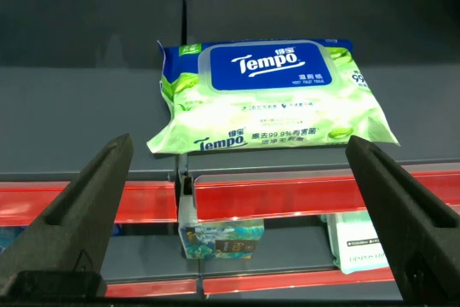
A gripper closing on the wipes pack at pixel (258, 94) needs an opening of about ninety-nine millimetres.
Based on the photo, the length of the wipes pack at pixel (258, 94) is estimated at one hundred sixty-seven millimetres.
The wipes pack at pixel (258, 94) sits two hundred eighteen millimetres from the camera.
